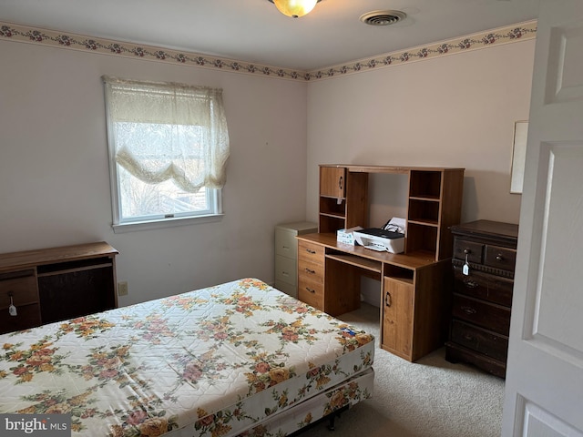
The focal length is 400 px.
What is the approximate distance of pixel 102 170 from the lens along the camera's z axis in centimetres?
326

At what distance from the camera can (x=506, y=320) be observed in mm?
2555

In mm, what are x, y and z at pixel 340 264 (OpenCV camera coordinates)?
(457, 432, 3707)

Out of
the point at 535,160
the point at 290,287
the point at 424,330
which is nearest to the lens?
the point at 535,160

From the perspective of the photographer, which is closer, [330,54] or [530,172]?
[530,172]

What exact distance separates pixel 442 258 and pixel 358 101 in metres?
1.75

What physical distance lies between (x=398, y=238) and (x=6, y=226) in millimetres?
2976

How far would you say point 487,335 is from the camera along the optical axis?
2648mm

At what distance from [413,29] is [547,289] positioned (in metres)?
2.29

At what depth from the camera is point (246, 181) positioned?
407 cm

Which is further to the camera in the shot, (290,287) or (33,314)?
(290,287)

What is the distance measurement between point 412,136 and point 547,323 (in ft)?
8.36

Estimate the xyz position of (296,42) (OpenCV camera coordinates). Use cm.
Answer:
(4, -141, 317)

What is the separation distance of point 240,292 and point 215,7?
1892mm

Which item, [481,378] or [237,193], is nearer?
[481,378]

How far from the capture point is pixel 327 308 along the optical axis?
3.67m

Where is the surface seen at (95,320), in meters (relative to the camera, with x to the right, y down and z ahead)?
(-1.19, 0.62, 2.40)

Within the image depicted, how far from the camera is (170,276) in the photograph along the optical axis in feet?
12.2

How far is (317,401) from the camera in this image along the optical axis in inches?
78.9

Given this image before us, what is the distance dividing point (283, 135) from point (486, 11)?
2.27m

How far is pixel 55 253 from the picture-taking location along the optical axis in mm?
2938

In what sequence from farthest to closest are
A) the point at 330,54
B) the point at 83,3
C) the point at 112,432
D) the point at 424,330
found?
the point at 330,54, the point at 424,330, the point at 83,3, the point at 112,432

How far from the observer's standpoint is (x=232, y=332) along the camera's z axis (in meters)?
2.26
